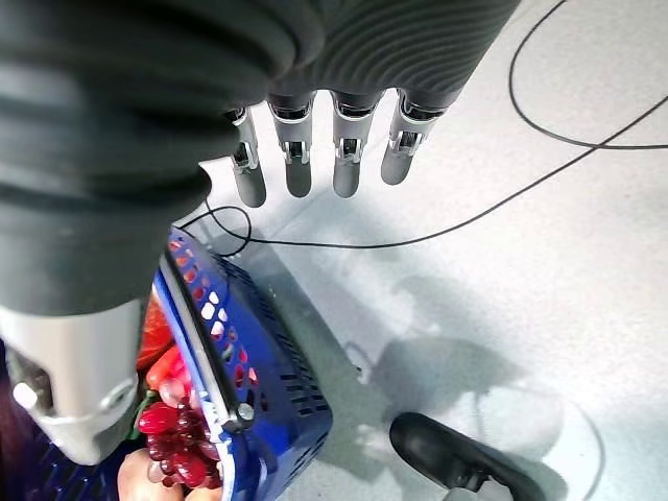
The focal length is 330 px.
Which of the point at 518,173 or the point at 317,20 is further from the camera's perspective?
the point at 518,173

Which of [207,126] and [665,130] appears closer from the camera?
[207,126]

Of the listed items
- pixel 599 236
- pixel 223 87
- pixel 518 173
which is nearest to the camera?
pixel 223 87

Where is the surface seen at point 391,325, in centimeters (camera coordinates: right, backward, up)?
(13.4, -59.2, -9.9)

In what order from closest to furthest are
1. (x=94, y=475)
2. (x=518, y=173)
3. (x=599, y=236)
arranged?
(x=94, y=475)
(x=599, y=236)
(x=518, y=173)

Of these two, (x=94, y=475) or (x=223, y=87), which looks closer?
(x=223, y=87)

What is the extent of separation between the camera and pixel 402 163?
181 mm

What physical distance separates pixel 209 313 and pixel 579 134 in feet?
2.205

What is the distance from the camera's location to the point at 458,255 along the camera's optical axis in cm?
58.5

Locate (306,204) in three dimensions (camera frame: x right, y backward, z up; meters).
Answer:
(-0.024, -0.739, 0.146)

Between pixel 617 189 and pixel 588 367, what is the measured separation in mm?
286

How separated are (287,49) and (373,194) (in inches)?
25.41

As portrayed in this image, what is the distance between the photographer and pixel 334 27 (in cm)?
6.8

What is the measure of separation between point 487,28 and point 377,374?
1.830 feet

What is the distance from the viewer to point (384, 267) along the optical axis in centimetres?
62.7

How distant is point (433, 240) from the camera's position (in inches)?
23.95

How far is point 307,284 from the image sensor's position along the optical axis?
0.676 meters

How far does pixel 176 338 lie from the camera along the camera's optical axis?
25.3 centimetres

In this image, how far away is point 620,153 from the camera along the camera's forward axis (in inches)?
21.28

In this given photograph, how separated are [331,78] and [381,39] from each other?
16 mm

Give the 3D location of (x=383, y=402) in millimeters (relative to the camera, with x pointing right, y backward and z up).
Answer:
(112, -562, -224)

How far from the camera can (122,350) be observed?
0.068 metres

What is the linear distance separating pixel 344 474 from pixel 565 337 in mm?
406
